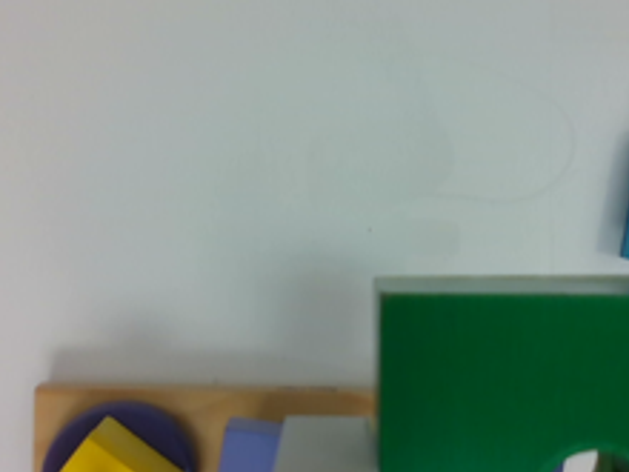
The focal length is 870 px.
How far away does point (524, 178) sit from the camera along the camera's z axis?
47.3cm

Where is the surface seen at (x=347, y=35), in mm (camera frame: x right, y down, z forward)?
(18, -108, 471)

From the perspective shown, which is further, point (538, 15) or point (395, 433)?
point (538, 15)

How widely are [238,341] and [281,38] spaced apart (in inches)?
6.53

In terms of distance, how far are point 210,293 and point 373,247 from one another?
3.62 inches

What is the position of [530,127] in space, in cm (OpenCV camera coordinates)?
(11.7, -5.9, 47.2)

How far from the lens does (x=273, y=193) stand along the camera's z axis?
18.78 inches

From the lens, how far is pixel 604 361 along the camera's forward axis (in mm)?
105

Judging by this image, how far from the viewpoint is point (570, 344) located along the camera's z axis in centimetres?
10.5

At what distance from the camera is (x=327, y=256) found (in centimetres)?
47.8

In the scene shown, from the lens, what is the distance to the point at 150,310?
1.580ft

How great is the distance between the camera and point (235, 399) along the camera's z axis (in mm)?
466

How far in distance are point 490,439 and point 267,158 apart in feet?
1.24

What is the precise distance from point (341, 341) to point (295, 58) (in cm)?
15.6

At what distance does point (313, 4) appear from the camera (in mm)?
470

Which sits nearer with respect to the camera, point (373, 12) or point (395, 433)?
point (395, 433)

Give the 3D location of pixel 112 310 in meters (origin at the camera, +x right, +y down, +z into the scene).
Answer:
(-0.109, 0.040, 0.482)

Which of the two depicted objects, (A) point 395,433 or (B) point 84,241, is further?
(B) point 84,241

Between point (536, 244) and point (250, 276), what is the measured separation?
0.515 feet

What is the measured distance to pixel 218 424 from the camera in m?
0.47

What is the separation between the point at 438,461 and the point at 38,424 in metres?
0.40
